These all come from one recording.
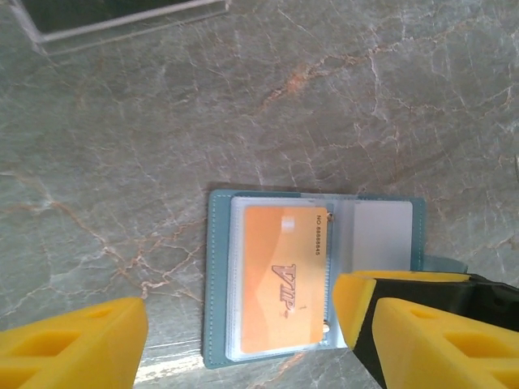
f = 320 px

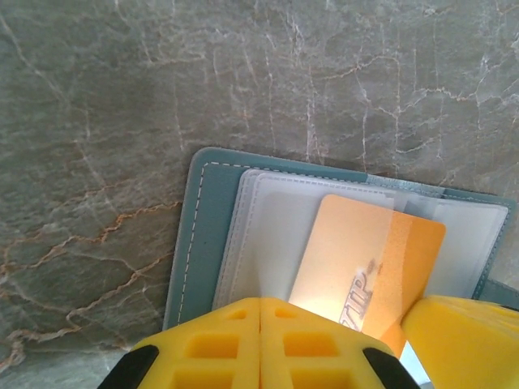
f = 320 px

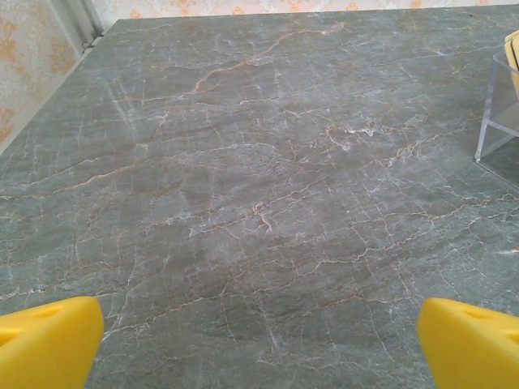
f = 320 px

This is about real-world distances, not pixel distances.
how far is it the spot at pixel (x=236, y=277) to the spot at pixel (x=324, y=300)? 1.9 inches
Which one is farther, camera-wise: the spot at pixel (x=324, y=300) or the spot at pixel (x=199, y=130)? The spot at pixel (x=199, y=130)
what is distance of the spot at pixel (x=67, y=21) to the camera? 16.1 inches
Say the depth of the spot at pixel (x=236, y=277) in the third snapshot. 7.0 inches
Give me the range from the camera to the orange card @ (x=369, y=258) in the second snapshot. 4.2 inches
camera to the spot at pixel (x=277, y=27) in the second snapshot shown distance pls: 3.1 inches
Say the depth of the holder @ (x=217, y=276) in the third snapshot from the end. 7.2 inches
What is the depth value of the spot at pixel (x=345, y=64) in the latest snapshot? 11.8 inches
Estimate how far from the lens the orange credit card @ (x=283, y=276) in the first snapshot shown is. 7.5 inches
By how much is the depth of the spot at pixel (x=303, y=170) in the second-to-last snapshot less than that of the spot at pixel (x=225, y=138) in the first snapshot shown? 3.8 inches
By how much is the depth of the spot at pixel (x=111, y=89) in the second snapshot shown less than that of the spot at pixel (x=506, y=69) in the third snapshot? 4.4 inches
